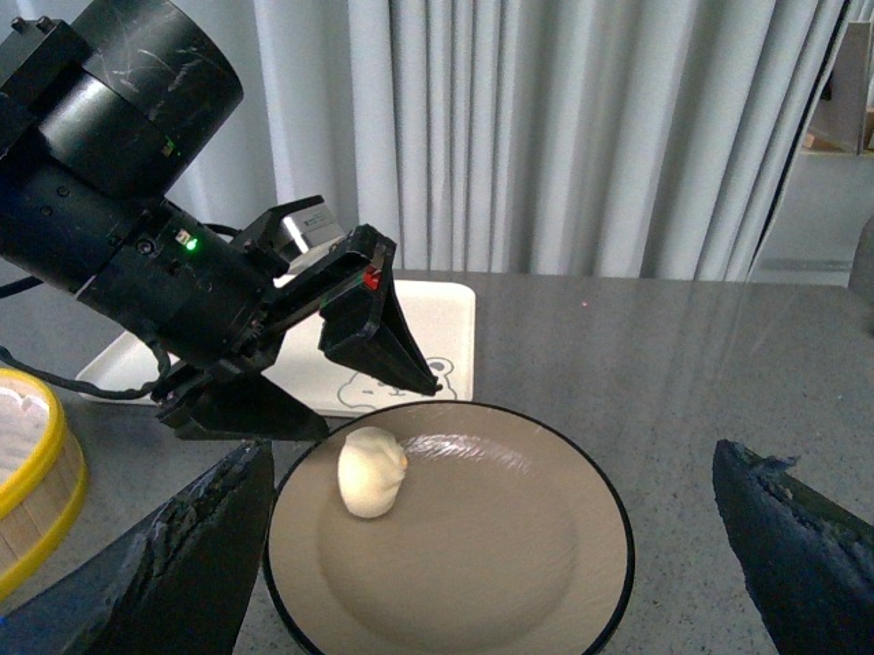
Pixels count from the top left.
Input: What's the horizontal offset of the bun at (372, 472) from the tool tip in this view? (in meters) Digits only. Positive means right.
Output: -0.051
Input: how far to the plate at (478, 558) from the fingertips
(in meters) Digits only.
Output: 0.273
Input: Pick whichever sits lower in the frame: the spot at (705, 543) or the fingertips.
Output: the spot at (705, 543)
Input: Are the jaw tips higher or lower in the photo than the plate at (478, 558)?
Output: higher
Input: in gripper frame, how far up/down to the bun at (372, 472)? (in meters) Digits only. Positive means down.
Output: 0.183
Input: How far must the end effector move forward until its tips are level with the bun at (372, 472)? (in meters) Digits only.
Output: 0.183
